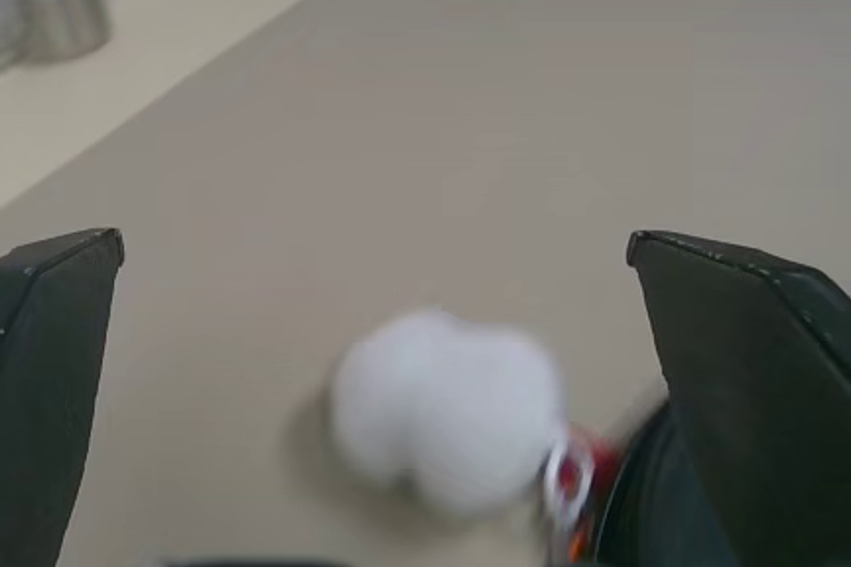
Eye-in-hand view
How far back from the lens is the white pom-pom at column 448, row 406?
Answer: 22.4 centimetres.
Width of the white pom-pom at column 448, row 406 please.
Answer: 6.6 centimetres.
